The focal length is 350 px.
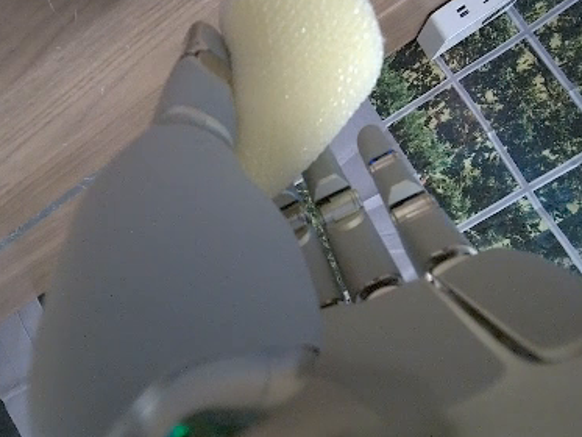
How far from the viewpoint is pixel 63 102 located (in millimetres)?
240

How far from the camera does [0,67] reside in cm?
18.7

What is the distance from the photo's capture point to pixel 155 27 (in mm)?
233

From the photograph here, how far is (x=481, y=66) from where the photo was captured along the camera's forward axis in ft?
1.992

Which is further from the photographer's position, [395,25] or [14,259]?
[395,25]

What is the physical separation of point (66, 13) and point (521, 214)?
24.83 inches

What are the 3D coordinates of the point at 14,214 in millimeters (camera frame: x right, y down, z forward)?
(-283, -4, 332)

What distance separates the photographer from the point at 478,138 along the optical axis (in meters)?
0.594

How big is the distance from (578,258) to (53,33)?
694mm

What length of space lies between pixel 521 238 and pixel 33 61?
25.37 inches

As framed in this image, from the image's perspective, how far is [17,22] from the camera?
171 mm

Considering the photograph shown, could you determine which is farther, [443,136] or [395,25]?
[443,136]

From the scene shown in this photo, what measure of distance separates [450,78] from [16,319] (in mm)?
913

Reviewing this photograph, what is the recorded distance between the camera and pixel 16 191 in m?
0.300

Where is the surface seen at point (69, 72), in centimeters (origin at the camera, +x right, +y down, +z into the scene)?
(-14.9, -9.0, 22.0)

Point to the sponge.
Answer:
(300, 58)

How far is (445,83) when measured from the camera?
610 mm

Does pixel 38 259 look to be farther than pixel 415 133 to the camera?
No
